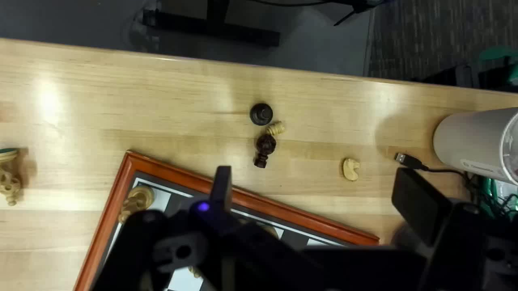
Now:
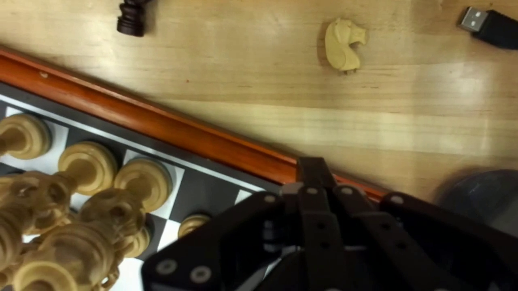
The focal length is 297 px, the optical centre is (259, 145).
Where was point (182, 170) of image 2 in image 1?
[282, 230]
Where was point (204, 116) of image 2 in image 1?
[287, 202]
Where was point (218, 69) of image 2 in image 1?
[295, 179]
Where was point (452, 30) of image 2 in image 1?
[392, 161]
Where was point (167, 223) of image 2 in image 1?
hidden
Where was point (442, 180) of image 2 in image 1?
[395, 227]
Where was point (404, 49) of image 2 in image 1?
[374, 169]
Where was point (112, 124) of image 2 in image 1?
[250, 209]
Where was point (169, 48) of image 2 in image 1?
[273, 171]
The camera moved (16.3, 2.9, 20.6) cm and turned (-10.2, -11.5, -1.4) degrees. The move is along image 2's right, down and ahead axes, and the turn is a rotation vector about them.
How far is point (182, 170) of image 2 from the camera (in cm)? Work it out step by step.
Match in image 1: (282, 230)
Lens distortion: small
Corrected for the turn = (282, 230) rotated by (10.2, 11.5, 1.4) degrees = (341, 178)
Disparity in x = 341 − 182 = 159 px
Pixels from centre = 341 − 259 = 82 px
Depth = (focal length × move right − pixels from centre × move ahead) ÷ disparity = (297 × 16.3 − 82 × 20.6) ÷ 159 = (4841.1 − 1689.2) ÷ 159 = 3151.9 ÷ 159 = 19.8 cm
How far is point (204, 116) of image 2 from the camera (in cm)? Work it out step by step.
Match in image 1: (287, 202)
Lens distortion: small
Corrected for the turn = (287, 202) rotated by (10.2, 11.5, 1.4) degrees = (347, 151)
Disparity in x = 347 − 204 = 143 px
Pixels from centre = 347 − 259 = 88 px
Depth = (focal length × move right − pixels from centre × move ahead) ÷ disparity = (297 × 16.3 − 88 × 20.6) ÷ 143 = (4841.1 − 1812.8) ÷ 143 = 3028.3 ÷ 143 = 21.2 cm
